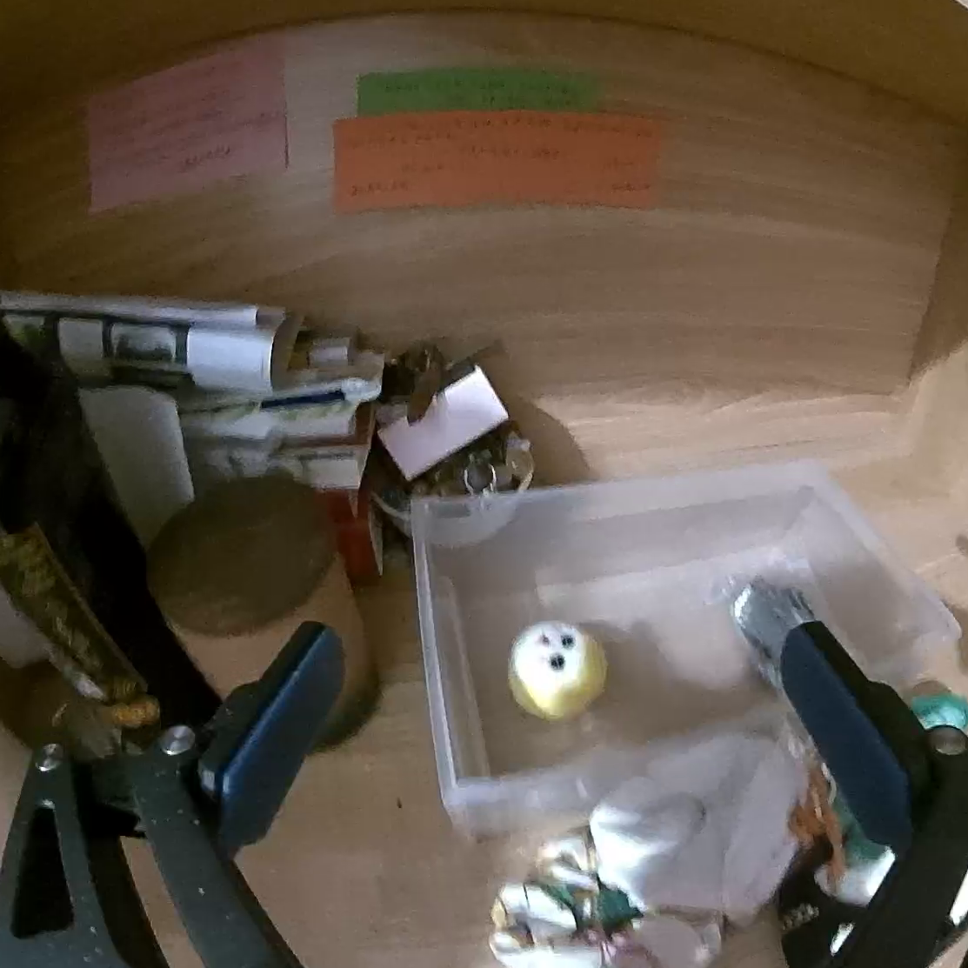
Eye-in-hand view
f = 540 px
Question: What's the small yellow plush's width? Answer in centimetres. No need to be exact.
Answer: I'd put it at 5 centimeters.

